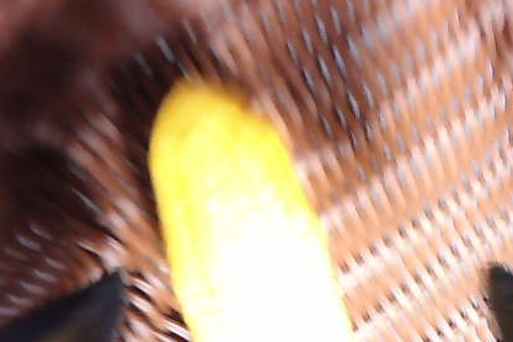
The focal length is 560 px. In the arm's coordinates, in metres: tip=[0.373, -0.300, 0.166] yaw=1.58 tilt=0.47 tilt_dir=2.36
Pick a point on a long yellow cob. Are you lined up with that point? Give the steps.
Long yellow cob: at (255, 286)
Where the gripper would land: (270, 260)
Offset right in the image ≈ -0.004 m
Offset up in the image ≈ -0.007 m
Image right, in the arm's axes = (cos(yaw), sin(yaw)) = (cos(1.58), sin(1.58)) = (-0.009, 1.000)
Image up, in the arm's axes = (-sin(yaw), cos(yaw)) = (-1.000, -0.009)
Move = offset right × image right + offset up × image up = -0.004 × (-0.009, 1.000) + (-0.007) × (-1.000, -0.009) = (0.007, -0.004) m
Target = tip + move = (0.373, -0.300) + (0.007, -0.004) = (0.380, -0.304) m
Distance to move = √(0.007² + (-0.004)²) = 0.008 m
Lined up (within 0.02 m)? 0.008 < 0.02, so yes
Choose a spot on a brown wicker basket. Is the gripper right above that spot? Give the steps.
Brown wicker basket: at (468, 58)
Where the gripper would land: (270, 260)
Offset right in the image ≈ 0.081 m
Offset up in the image ≈ 0.064 m
Image right, in the arm's axes = (cos(yaw), sin(yaw)) = (cos(1.58), sin(1.58)) = (-0.009, 1.000)
Image up, in the arm's axes = (-sin(yaw), cos(yaw)) = (-1.000, -0.009)
Move = offset right × image right + offset up × image up = 0.081 × (-0.009, 1.000) + 0.064 × (-1.000, -0.009) = (-0.065, 0.080) m
Target = tip + move = (0.373, -0.300) + (-0.065, 0.080) = (0.308, -0.220) m
Distance to move = √((-0.065)² + 0.080²) = 0.103 m
Lined up (within 0.02 m)? 0.103 ≥ 0.02, so no
